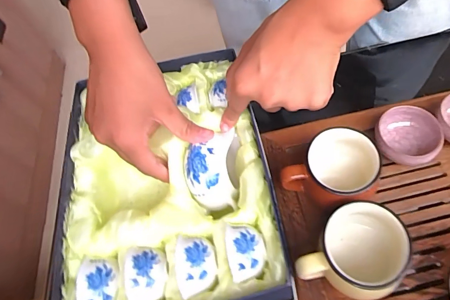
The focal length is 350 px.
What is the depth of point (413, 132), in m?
0.362
